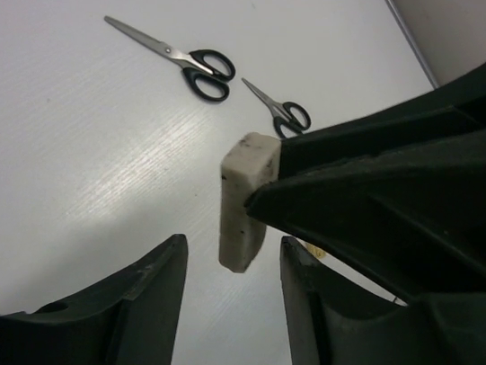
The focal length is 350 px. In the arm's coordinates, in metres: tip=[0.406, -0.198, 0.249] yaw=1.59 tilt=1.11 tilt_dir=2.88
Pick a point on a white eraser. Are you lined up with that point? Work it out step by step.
White eraser: at (250, 166)
Spot straight below the gripper: (232, 242)
Offset right in the picture ≈ -0.019 m, after correcting for the viewing angle (in raw pixels, the point is right of the landing spot)
Offset up in the picture ≈ 0.019 m
Picture right, in the arm's axes = (cos(yaw), sin(yaw)) = (cos(1.59), sin(1.59)) = (-0.019, 1.000)
Picture up, in the arm's axes = (-sin(yaw), cos(yaw)) = (-1.000, -0.019)
Move = offset right × picture right + offset up × picture up = -0.019 × (-0.019, 1.000) + 0.019 × (-1.000, -0.019) = (-0.019, -0.019) m
Goal = tip + move = (0.406, -0.198) + (-0.019, -0.019) = (0.387, -0.217) m
Length of the move = √((-0.019)² + (-0.019)²) = 0.027 m
Lined up (within 0.02 m)? 0.027 ≥ 0.02, so no
